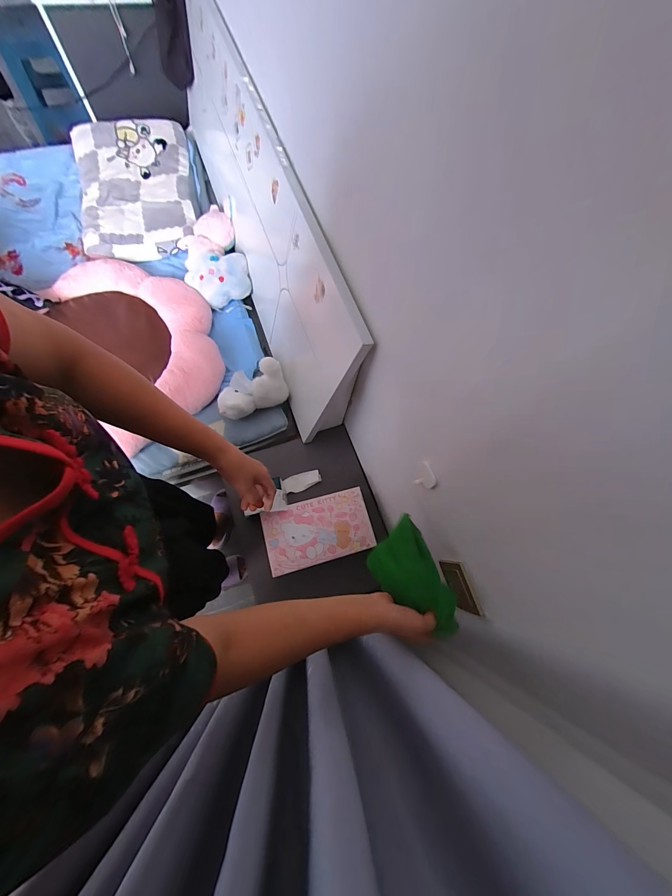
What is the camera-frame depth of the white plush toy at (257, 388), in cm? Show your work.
Opposite edges: (217, 404), (285, 380)
Actual span across the line of sight: about 21.1 cm
Apparent span = sqrt((285 - 217)^2 + (404 - 380)^2) = 72 px
Focal length: about 320 px
Depth = focal length * actual span / apparent span = 320 * 21.1 / 72 = 93.8 cm
